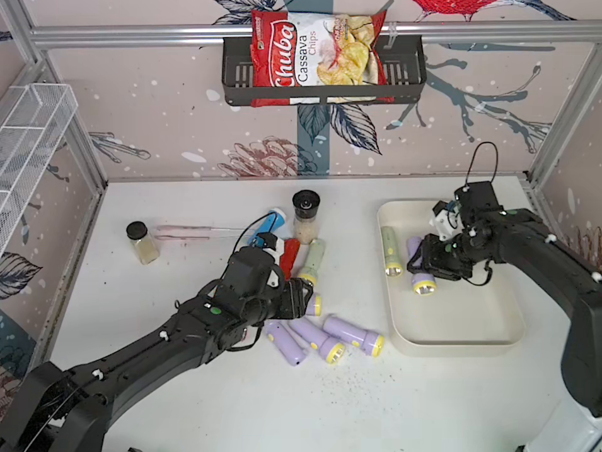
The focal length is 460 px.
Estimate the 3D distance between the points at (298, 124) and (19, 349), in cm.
79.5
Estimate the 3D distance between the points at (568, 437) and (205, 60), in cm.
94.3
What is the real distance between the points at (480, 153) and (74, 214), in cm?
97.5
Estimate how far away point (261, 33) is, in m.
0.88
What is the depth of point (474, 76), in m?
1.06
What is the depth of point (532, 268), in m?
0.61
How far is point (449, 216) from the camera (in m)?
0.85
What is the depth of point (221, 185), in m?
1.26
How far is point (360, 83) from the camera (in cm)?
89.2
